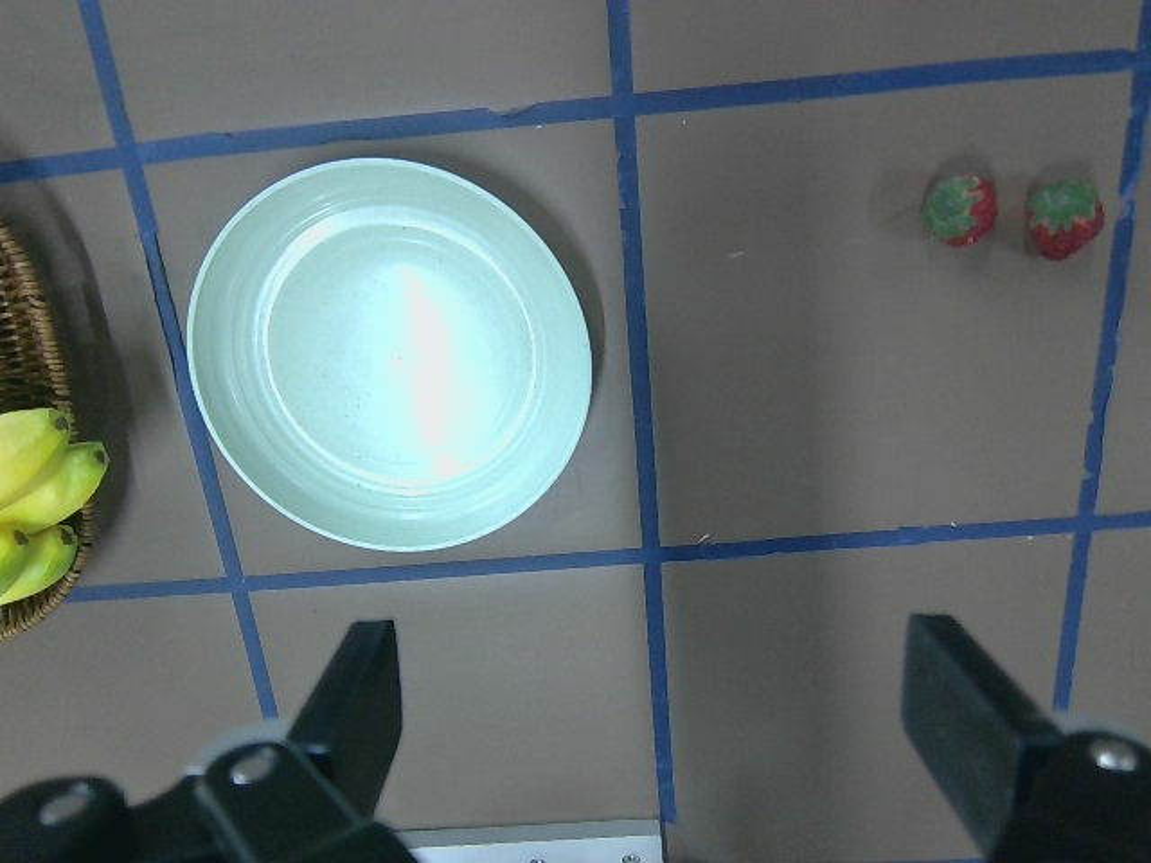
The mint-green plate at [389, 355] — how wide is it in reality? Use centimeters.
I'd estimate 19.7 centimeters.

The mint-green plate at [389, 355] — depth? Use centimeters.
Looks like 42.7 centimeters.

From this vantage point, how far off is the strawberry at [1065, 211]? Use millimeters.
379 millimeters from the camera.

